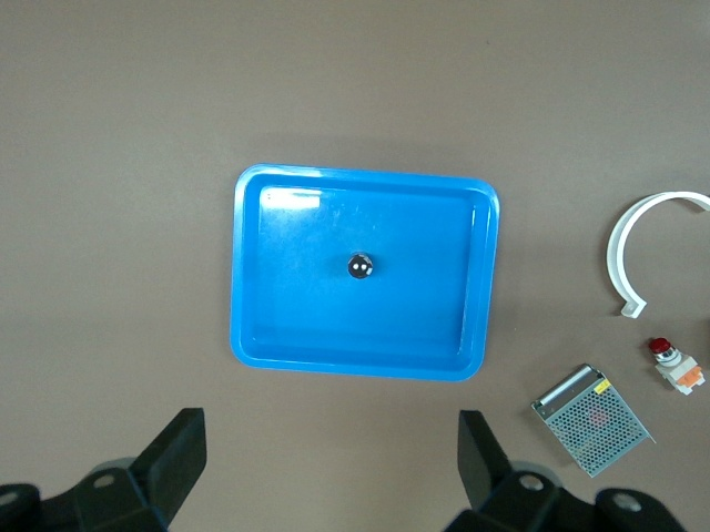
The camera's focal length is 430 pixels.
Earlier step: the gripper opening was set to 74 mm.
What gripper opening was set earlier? 74 mm
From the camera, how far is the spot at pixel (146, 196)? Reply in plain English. Looking through the camera, the spot at pixel (146, 196) is about 566 mm away.
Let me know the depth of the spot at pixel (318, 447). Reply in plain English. In camera coordinates, the spot at pixel (318, 447) has a depth of 610 mm.
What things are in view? Blue tray, small black round object, white curved piece, red-topped button or switch, perforated metal box, gripper fingers
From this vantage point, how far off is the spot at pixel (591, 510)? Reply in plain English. The spot at pixel (591, 510) is at a depth of 100 mm.
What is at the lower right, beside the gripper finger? It is a silver metal box with a perforated cover and a small yellow label, resembling a power supply.
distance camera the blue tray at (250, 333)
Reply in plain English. Measured from the camera, the blue tray at (250, 333) is 579 mm away.
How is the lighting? The lighting is soft and fairly even, with a bright reflection on the glossy plastic.
